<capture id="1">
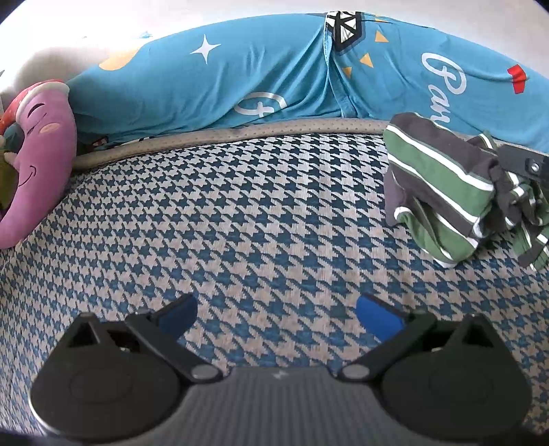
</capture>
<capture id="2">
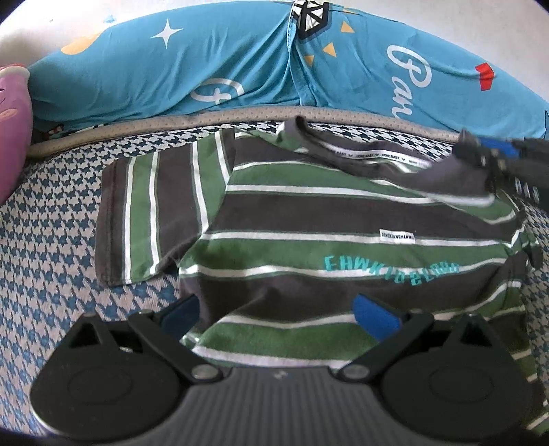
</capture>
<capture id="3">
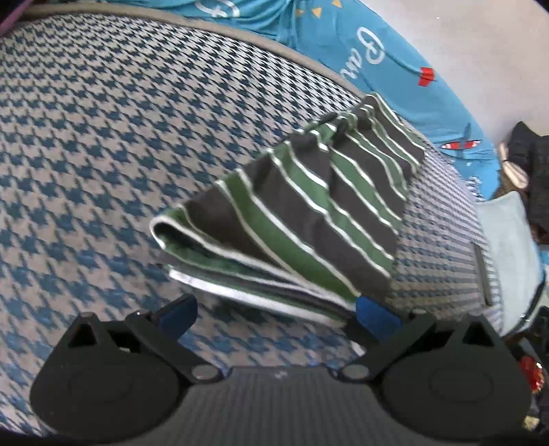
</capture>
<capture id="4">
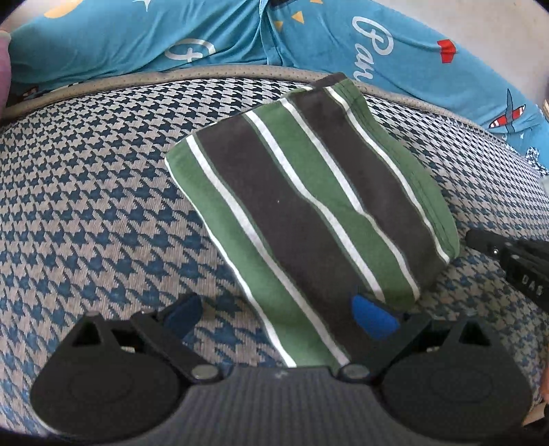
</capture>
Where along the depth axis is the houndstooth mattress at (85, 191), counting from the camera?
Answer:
It's 176 mm away.
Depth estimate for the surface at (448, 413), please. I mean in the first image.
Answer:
36 mm, roughly.
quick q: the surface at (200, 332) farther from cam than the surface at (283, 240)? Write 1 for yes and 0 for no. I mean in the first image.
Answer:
0
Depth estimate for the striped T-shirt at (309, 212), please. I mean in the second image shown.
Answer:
223 mm.
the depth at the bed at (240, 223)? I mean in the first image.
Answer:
I'd estimate 254 mm.
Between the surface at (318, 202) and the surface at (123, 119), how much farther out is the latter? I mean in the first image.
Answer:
Around 100 mm deeper.
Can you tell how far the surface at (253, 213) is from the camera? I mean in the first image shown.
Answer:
Its depth is about 259 mm.
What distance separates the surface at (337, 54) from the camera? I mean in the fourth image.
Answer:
326 mm from the camera.
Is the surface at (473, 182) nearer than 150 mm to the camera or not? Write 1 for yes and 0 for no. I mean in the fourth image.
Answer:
0
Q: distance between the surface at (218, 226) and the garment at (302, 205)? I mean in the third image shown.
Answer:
Close to 91 mm.
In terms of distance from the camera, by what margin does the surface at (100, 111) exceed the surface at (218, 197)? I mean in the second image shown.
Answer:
Estimated 80 mm.
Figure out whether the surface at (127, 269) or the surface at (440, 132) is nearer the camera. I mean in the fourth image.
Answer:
The surface at (127, 269), I think.
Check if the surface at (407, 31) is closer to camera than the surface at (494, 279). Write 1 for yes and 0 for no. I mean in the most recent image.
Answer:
0
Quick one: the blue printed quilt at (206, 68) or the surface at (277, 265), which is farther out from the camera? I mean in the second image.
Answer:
The more distant is the blue printed quilt at (206, 68).
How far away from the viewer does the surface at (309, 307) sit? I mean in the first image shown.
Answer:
199 mm or so.
